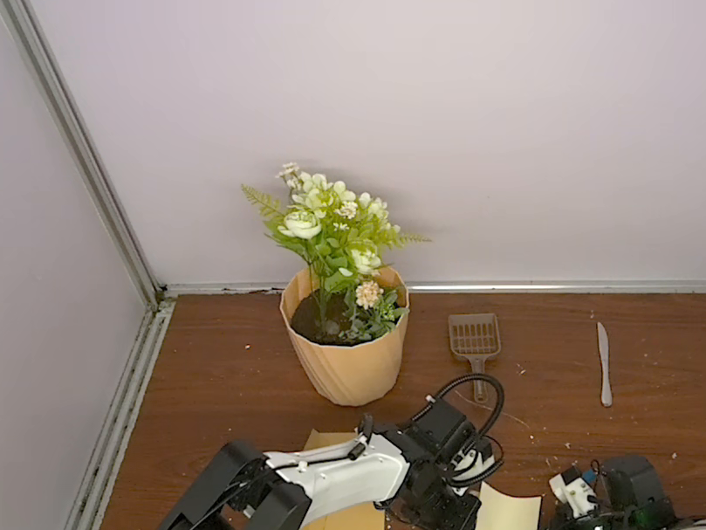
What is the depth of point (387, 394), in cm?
107.1
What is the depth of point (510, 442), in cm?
102.2
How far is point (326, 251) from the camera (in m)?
0.893
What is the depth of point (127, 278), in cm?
121.2
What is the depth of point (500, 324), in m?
1.160
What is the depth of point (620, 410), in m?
1.065
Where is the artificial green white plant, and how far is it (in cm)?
(345, 245), 87.8 cm
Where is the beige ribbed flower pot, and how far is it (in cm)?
(357, 374), 96.6 cm
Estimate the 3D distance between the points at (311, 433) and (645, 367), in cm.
59.3
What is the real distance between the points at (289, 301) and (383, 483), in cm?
43.6
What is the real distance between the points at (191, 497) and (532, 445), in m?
0.615
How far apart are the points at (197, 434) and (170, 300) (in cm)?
35.1
